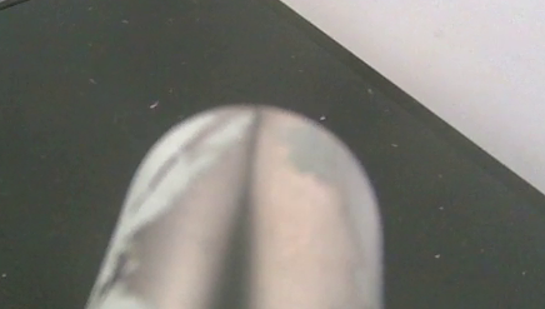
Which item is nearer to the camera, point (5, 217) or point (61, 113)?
point (5, 217)

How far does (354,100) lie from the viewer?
0.50 meters

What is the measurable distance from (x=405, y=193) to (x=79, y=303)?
0.851 feet

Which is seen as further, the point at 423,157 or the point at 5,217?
the point at 423,157

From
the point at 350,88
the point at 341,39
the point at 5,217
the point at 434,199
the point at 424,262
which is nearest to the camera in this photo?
the point at 5,217

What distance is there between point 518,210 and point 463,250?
6.8 cm

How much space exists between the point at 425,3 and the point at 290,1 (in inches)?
6.25

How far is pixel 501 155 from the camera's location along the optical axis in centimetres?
49.8

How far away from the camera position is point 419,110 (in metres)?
0.52

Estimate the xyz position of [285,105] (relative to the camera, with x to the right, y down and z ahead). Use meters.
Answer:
(0.010, -0.042, 0.479)

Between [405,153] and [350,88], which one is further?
[350,88]

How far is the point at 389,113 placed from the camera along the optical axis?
497 millimetres

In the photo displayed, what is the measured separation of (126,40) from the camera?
498 mm

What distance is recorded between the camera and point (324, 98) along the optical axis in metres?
0.49

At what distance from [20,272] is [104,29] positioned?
0.26 m

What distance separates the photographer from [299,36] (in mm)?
546

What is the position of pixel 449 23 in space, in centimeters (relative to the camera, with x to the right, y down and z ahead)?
(14.3, -10.7, 47.8)

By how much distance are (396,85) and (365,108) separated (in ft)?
0.19

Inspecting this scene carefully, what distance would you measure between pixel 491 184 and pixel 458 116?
0.250 ft

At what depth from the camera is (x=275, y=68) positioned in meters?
0.51

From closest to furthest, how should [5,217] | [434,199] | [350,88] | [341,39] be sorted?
[5,217] < [434,199] < [350,88] < [341,39]

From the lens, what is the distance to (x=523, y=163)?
0.49 meters

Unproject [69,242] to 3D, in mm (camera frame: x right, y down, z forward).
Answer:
(-138, 59, 350)
